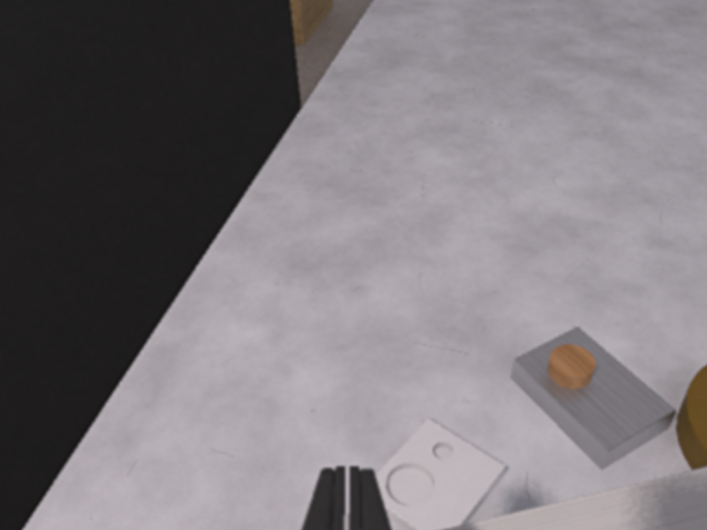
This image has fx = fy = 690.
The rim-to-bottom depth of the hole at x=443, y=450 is 0.6 centimetres.
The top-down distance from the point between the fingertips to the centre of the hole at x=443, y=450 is 15.0 centimetres.
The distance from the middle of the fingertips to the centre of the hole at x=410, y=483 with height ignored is 12.5 centimetres.
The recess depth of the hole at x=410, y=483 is 0.6 centimetres.
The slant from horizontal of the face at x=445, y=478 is 0 degrees.
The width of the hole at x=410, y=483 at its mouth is 2.8 centimetres.
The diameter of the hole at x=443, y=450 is 1.2 centimetres.
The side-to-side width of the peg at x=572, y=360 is 2.8 centimetres.
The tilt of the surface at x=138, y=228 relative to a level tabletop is 90 degrees.
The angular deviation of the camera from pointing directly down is 50 degrees.
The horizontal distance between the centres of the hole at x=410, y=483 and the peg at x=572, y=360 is 12.6 centimetres.
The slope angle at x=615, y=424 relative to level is 0 degrees.
